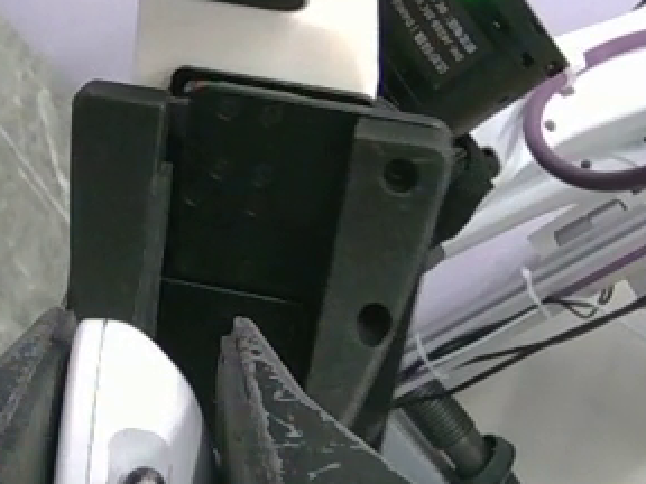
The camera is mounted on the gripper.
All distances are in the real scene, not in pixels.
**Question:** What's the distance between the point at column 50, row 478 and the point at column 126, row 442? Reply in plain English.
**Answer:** Straight-line distance, the point at column 50, row 478 to the point at column 126, row 442: 0.4 inches.

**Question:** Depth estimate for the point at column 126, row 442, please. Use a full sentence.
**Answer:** The distance from the camera to the point at column 126, row 442 comes out to 4.4 inches.

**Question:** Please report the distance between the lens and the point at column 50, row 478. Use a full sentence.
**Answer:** The photo places the point at column 50, row 478 at a depth of 4.2 inches.

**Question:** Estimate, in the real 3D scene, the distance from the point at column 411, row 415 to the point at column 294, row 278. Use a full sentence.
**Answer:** The real-world distance between the point at column 411, row 415 and the point at column 294, row 278 is approximately 30.2 inches.

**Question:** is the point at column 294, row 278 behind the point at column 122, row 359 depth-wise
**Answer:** Yep

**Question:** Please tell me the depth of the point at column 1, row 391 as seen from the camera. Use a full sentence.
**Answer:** The camera is separated from the point at column 1, row 391 by 4.2 inches.

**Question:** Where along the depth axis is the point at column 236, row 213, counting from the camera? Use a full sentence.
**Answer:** From the lens, the point at column 236, row 213 is about 8.9 inches away.

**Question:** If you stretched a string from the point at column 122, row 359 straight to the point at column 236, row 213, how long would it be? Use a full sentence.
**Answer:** In the real scene, the point at column 122, row 359 and the point at column 236, row 213 are separated by 4.3 inches, point to point.

